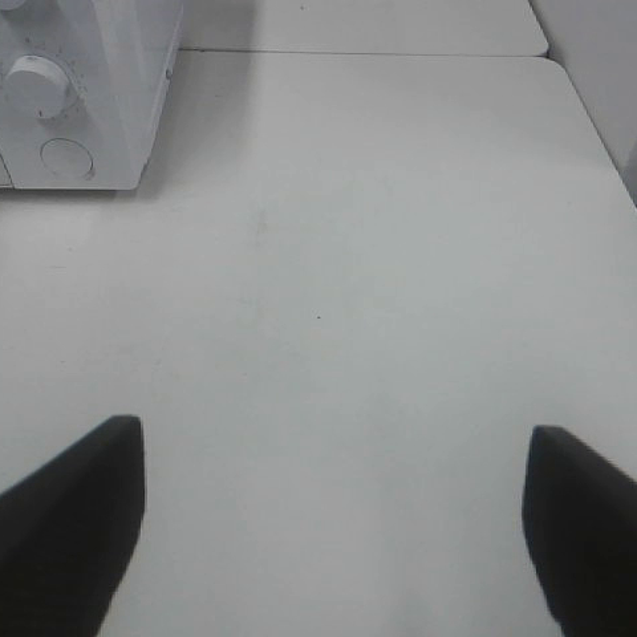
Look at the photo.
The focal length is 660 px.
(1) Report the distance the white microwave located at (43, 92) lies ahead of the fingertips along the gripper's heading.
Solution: 34.3 centimetres
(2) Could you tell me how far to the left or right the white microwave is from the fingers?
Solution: 18.2 centimetres to the left
